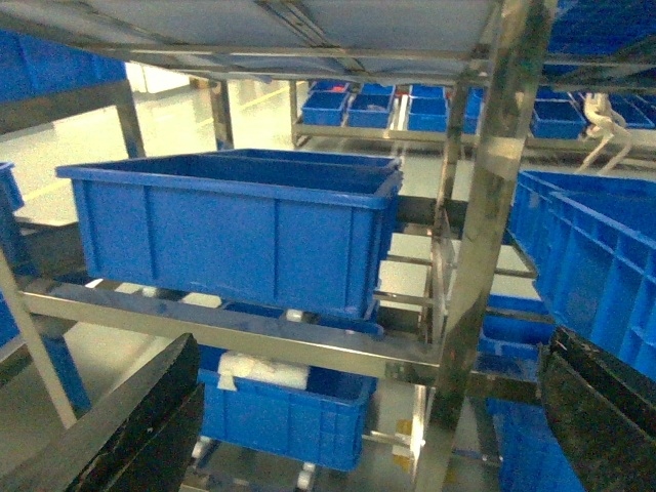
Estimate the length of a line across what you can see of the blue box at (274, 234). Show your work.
True size ≈ 45.2 cm
Edges: (78, 214), (382, 245)
Apparent size = √((382 − 78)² + (245 − 214)²) = 306 px
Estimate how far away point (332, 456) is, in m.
0.812
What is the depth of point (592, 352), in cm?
8.7
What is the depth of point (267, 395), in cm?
79.4
